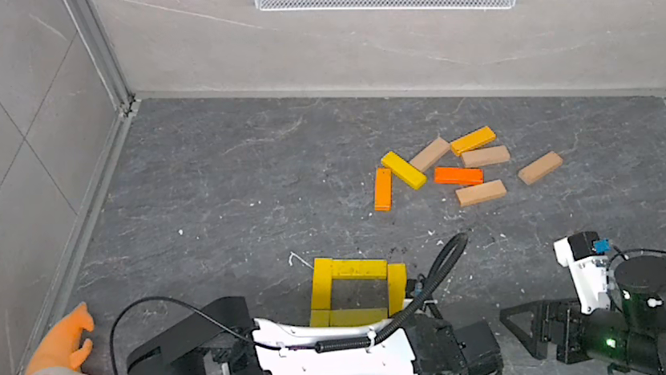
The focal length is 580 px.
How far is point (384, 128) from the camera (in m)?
1.178
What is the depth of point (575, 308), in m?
0.661
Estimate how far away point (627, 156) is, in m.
1.140
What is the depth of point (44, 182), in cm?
99.6
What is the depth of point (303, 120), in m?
1.192
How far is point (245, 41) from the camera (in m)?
1.163
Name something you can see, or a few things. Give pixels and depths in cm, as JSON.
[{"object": "tan wooden block", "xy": [533, 171], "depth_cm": 109.9}, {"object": "yellow block angled", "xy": [400, 167], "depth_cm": 110.3}, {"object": "orange block flat", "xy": [441, 175], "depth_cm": 109.7}, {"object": "orange block upright", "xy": [383, 177], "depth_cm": 108.4}, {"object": "tan wooden block", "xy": [498, 154], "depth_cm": 112.8}, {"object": "tan wooden block angled", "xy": [429, 155], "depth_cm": 112.6}]
